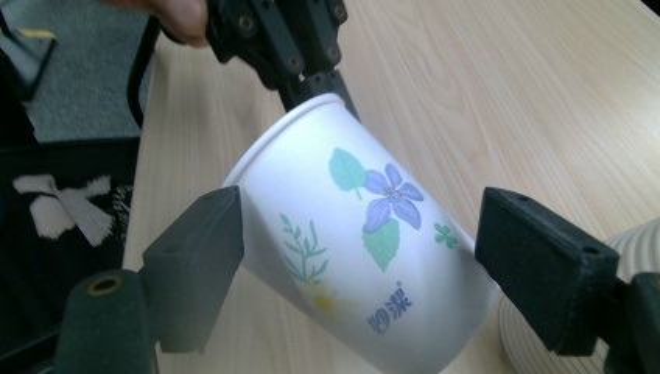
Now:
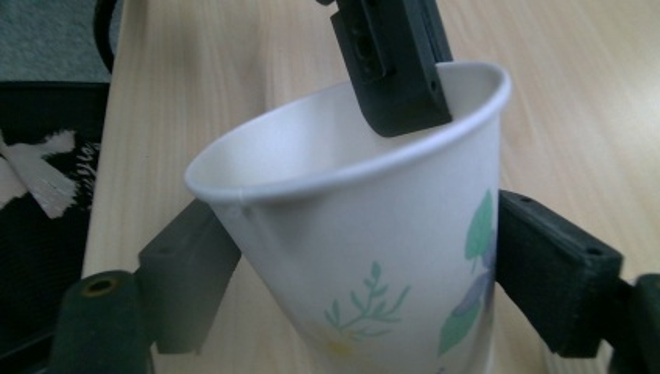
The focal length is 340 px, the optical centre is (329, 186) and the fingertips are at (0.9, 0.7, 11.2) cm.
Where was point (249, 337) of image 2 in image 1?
[249, 326]
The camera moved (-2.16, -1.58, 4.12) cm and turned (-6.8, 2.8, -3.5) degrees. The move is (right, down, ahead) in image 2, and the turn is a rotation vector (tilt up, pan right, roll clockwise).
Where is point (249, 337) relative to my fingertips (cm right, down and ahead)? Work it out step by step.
Same point in image 1: (249, 326)
Lens distortion: small
With the camera's turn undone = (249, 326) rotated by (6.8, -2.8, 3.5) degrees = (228, 277)
Shift in y = 277 - 337 = -60 px
Pixels from centre = 277 - 186 = 91 px
Depth = (focal length * move down - pixels from centre * move ahead) / shift = (340 * (-1.58) - 91 * 4.12) / (-60) = (-537.2 - 374.92) / (-60) = -912.12 / (-60) = 15.2 cm
Right of the camera = (x - centre x) * depth / focal length = (249 - 329) * 15.2 / 340 = -3.6 cm
Down from the camera = (y - centre y) * depth / focal length = (337 - 186) * 15.2 / 340 = 6.8 cm
Offset = (right, down, depth) - fingertips = (-3.6, 6.8, 15.2) - (0.9, 0.7, 11.2) = (-4.5, 6.1, 4.0) cm
Is that point where the fingertips would close? no
